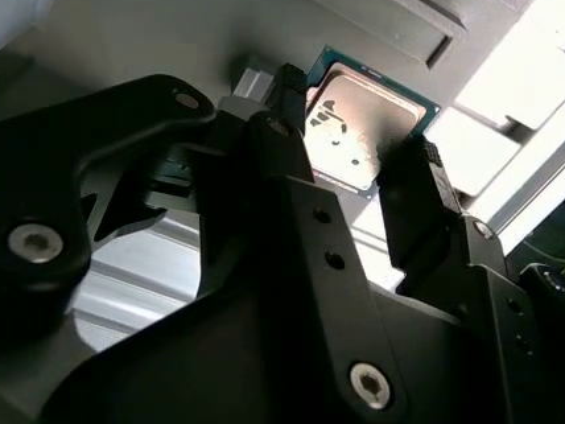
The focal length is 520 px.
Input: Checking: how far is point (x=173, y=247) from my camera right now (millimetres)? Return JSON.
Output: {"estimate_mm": 256}
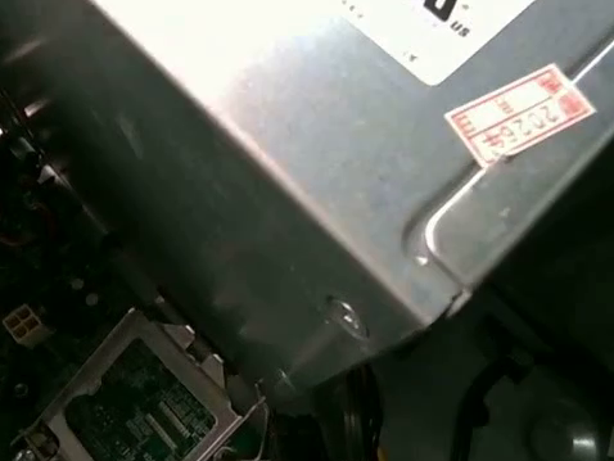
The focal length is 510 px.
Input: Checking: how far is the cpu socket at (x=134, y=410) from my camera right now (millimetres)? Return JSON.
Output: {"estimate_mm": 165}
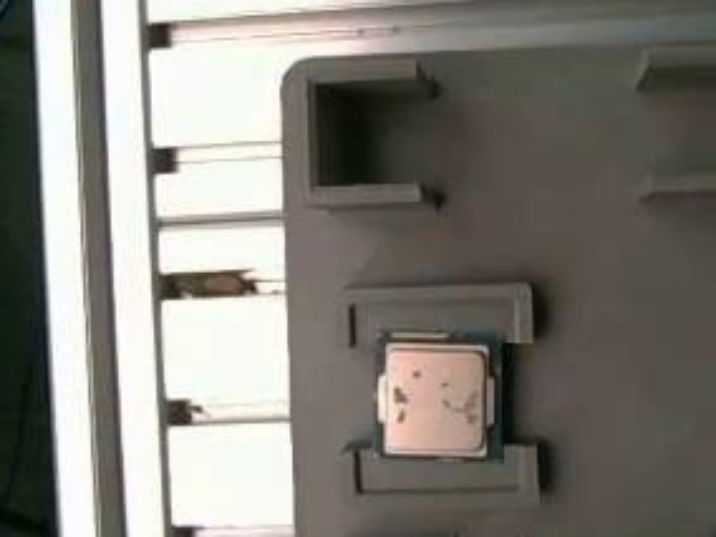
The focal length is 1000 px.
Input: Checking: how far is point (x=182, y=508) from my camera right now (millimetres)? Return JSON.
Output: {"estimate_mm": 329}
